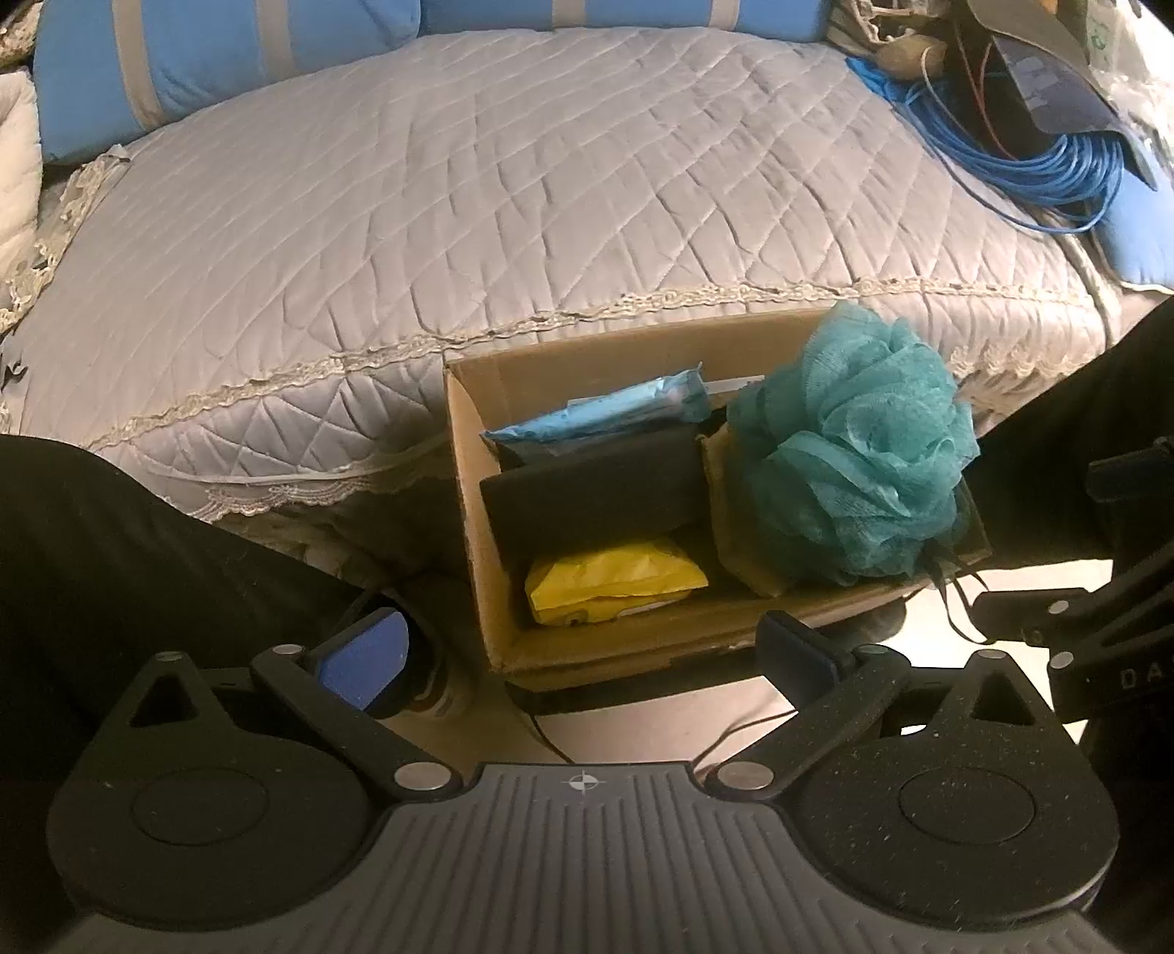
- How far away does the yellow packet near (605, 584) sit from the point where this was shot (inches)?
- Depth: 10.0 inches.
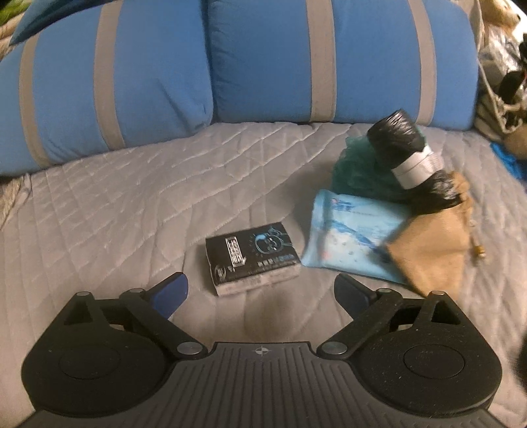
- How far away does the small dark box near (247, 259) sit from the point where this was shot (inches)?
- Depth: 7.3 inches.
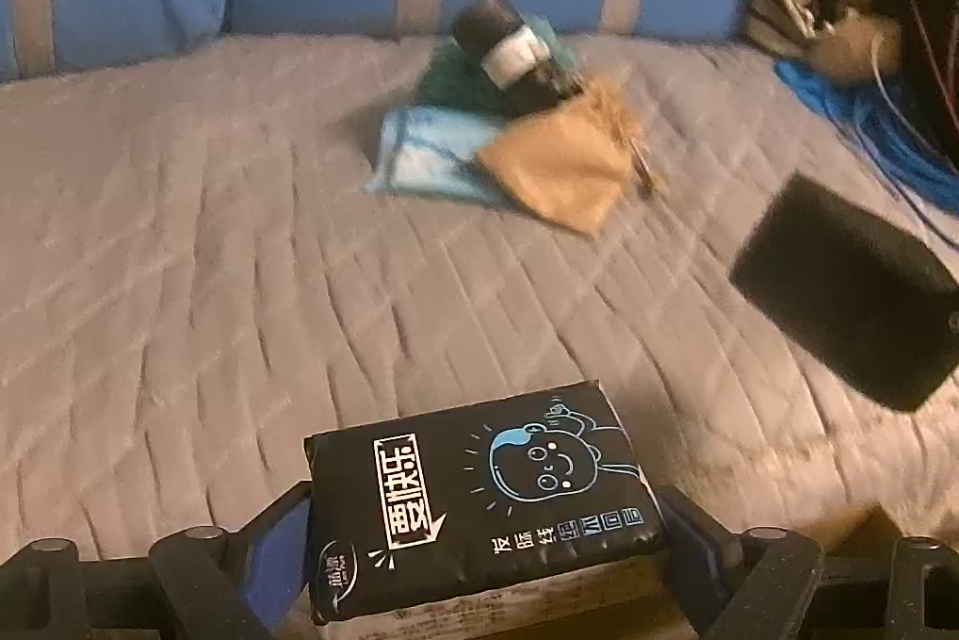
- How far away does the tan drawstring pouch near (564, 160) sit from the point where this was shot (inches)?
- Depth: 17.4 inches.
